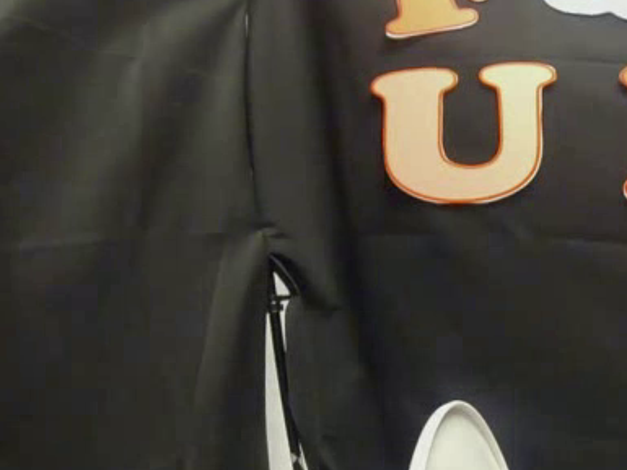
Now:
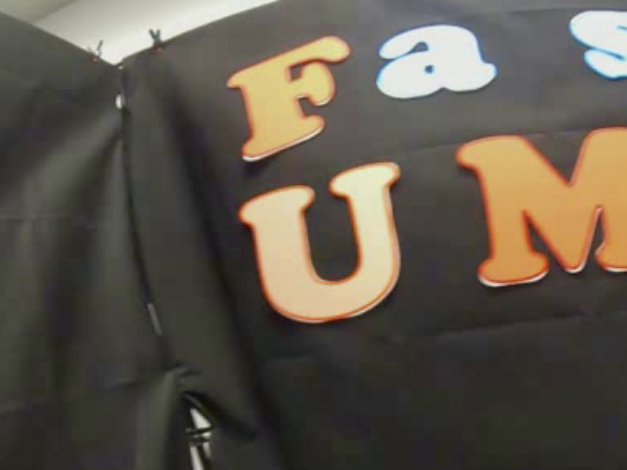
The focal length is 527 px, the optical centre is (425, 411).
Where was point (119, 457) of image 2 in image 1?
[189, 318]
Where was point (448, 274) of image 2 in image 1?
[585, 185]
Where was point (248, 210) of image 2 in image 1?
[381, 83]
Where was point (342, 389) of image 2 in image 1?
[449, 281]
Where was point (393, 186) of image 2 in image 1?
[547, 87]
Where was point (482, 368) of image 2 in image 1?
[604, 285]
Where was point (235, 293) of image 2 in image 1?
[345, 163]
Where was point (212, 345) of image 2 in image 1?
[308, 211]
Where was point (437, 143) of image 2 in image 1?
[598, 60]
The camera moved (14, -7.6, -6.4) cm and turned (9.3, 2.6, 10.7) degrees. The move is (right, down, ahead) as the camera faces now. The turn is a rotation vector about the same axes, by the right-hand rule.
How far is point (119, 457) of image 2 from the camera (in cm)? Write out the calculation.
Same point in image 1: (189, 318)
Lens distortion: too large to triangulate
Depth: about 97.1 cm
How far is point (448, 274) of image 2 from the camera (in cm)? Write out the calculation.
Same point in image 1: (585, 185)
Lens distortion: too large to triangulate
Depth: about 100.7 cm
